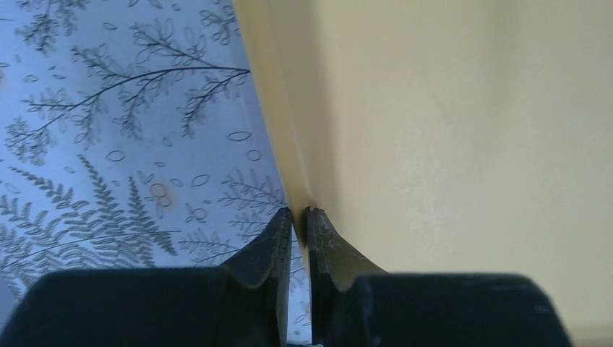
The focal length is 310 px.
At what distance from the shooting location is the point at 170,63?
137 mm

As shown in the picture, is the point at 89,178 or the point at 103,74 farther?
the point at 89,178

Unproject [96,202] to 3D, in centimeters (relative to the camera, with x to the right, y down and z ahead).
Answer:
(-11.5, 1.4, 16.8)

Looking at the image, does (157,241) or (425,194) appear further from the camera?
(157,241)

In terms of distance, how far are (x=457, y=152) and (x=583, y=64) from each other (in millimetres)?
56

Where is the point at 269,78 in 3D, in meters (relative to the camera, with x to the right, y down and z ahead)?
(-0.017, -0.043, 0.135)

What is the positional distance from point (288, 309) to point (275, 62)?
0.10 m

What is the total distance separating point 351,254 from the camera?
87mm

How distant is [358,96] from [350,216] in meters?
0.06

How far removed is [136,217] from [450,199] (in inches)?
6.38

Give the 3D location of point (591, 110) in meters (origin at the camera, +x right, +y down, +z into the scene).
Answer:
(0.116, -0.027, 0.126)

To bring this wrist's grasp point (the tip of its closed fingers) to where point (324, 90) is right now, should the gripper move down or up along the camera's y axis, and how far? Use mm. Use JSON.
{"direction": "up", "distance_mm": 55}

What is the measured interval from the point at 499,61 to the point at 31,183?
0.24 m

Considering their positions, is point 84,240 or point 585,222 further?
point 84,240

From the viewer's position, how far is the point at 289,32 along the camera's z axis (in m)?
0.13

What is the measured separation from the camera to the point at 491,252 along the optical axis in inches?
5.98

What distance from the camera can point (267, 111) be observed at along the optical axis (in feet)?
0.46

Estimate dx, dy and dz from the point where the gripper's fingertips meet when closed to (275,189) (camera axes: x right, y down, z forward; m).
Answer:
(-0.014, -0.012, 0.004)

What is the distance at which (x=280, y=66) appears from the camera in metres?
0.13

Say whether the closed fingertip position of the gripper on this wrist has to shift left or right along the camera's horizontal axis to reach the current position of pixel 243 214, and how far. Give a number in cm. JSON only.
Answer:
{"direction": "left", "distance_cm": 3.1}

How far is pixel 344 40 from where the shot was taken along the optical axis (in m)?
0.12

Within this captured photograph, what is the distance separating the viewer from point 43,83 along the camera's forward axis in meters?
0.15

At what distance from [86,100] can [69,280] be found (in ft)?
0.49

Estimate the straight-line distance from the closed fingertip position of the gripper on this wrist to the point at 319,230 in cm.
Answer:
4.3

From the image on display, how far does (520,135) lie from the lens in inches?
5.18
